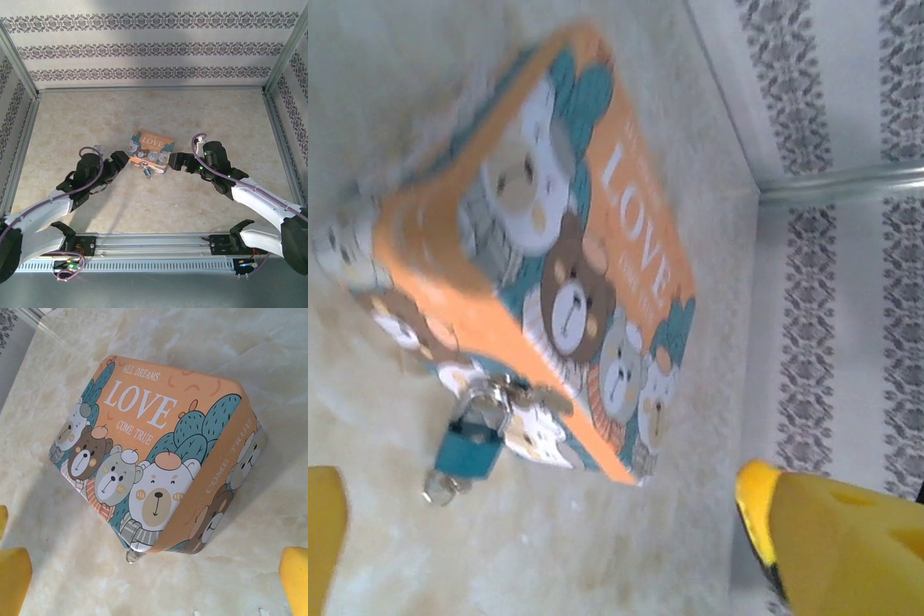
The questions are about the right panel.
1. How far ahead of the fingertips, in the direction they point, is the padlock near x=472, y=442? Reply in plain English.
Moving straight along its axis, the tool tip reaches the level of the padlock near x=472, y=442 after 9.7 cm.
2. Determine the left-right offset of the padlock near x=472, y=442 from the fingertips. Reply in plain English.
I need to move sideways to line up with the padlock near x=472, y=442, and the move is 3.5 cm left.
